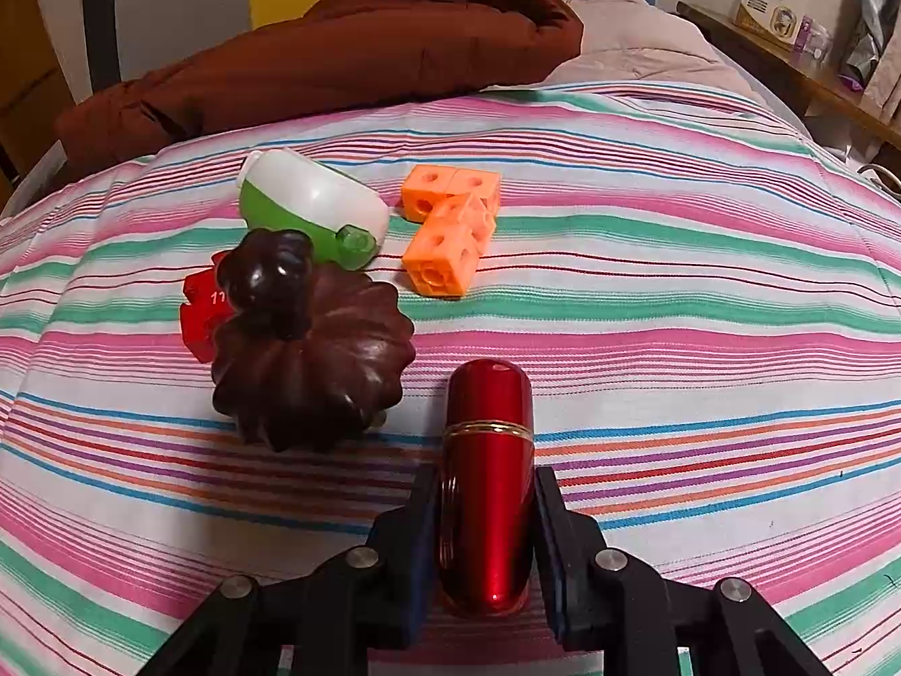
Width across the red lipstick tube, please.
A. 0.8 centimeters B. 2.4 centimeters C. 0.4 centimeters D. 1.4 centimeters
B.

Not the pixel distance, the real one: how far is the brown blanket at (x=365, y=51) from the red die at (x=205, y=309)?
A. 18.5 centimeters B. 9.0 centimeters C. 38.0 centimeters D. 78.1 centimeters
A.

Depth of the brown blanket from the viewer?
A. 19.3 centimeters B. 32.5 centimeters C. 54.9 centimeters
A.

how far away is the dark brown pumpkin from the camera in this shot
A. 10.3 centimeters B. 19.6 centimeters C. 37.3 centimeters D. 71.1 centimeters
A.

